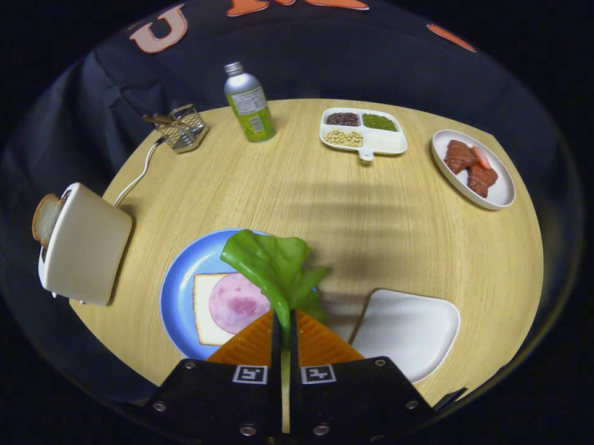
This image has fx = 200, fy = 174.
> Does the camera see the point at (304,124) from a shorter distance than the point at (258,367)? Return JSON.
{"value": false}
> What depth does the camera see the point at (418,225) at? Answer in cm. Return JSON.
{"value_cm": 24.6}
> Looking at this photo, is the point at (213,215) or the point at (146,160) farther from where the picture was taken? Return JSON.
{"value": "point at (146,160)"}
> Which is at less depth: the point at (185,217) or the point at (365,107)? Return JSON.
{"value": "point at (185,217)"}
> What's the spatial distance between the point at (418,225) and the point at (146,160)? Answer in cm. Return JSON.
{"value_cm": 65.2}
